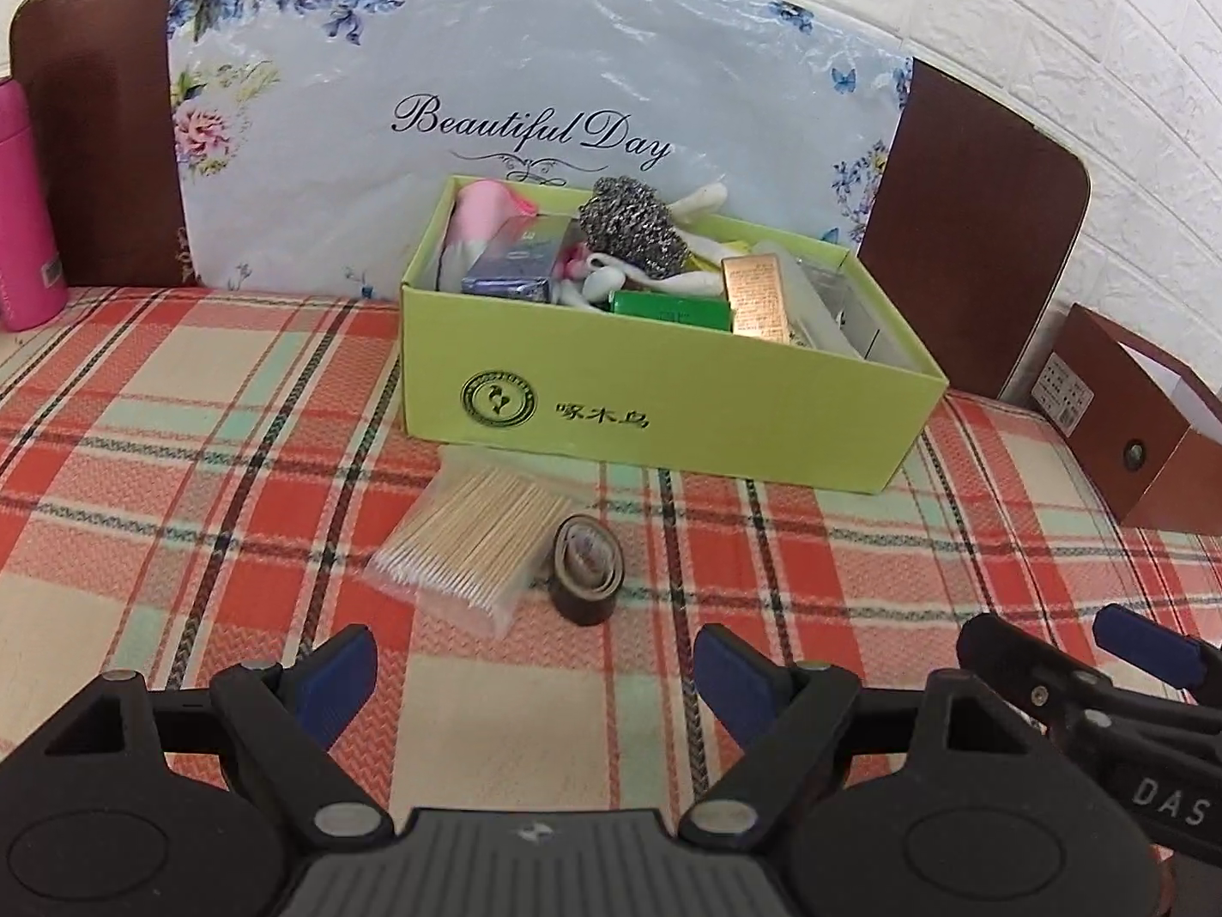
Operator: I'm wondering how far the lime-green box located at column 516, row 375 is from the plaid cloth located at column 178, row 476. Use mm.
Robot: They're about 177 millimeters apart.
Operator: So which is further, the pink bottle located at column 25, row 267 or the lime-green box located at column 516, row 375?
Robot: That's the pink bottle.
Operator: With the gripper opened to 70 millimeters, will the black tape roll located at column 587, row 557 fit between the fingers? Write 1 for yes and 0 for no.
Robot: 1
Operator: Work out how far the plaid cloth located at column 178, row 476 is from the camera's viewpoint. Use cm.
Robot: Approximately 28.5 centimeters.
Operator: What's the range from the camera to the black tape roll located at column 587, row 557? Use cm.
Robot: I'd say 26.6 centimeters.
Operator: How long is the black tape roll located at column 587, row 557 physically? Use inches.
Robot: My estimate is 1.8 inches.
